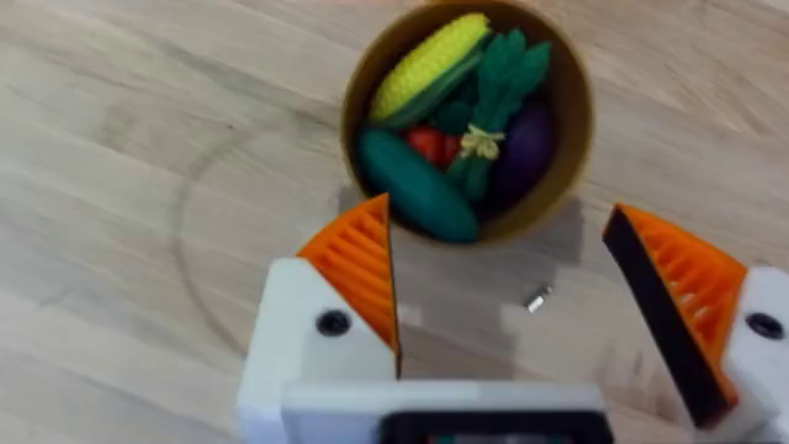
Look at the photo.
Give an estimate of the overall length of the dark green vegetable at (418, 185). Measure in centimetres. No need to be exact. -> approx. 10 centimetres
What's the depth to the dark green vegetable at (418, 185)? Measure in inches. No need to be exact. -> approx. 11 inches
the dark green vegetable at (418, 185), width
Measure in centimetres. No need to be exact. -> approx. 4 centimetres
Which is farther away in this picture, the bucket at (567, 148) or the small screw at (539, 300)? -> the small screw
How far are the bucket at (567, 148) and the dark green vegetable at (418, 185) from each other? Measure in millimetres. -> approx. 93 millimetres
